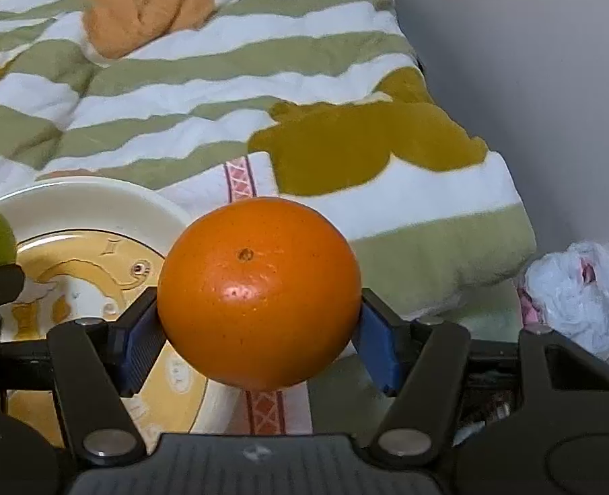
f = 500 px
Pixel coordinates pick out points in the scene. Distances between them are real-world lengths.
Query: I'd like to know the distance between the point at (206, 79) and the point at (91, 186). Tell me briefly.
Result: Best guess: 43.9 centimeters.
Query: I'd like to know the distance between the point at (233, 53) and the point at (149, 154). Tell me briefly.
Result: Best guess: 25.1 centimeters.
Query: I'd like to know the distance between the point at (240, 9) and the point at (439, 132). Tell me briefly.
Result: Best guess: 45.6 centimeters.
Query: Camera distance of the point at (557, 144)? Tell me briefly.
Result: It's roughly 63.7 centimeters from the lens.
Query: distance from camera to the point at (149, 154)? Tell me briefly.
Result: It's 51.6 centimeters away.
